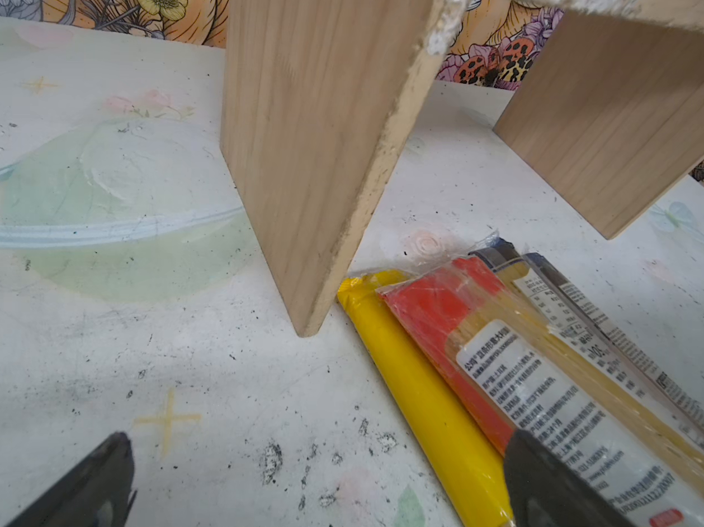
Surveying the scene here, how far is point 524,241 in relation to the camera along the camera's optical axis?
40.1 cm

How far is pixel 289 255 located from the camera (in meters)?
0.243

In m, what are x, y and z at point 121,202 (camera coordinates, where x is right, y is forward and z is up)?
(-0.176, 0.272, 0.043)

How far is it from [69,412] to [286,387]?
0.114 m

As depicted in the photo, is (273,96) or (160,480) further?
(273,96)

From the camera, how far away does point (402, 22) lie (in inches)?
4.87

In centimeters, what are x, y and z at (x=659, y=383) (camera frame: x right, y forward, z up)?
(21.4, 28.9, -7.8)

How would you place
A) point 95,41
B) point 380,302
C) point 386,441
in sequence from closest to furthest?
1. point 386,441
2. point 380,302
3. point 95,41

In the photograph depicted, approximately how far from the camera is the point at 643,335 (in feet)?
1.210

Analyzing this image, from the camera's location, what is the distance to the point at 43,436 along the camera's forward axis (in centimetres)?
17.7

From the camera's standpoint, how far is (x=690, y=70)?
0.361 meters

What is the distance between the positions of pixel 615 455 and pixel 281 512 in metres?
0.166

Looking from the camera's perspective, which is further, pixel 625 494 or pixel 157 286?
pixel 157 286

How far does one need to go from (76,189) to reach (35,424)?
0.534 feet

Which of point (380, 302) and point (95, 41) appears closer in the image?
point (380, 302)

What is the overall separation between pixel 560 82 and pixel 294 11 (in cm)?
39.7

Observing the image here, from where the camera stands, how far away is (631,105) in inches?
15.94

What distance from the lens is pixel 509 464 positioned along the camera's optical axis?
10.1cm

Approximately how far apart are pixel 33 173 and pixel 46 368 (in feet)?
0.505

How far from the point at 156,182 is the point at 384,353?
219 millimetres

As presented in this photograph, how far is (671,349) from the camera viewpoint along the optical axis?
369 millimetres

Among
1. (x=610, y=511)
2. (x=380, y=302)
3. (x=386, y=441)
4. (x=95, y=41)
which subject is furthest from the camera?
(x=95, y=41)

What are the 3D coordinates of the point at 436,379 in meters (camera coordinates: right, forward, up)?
(0.049, 0.233, -0.064)
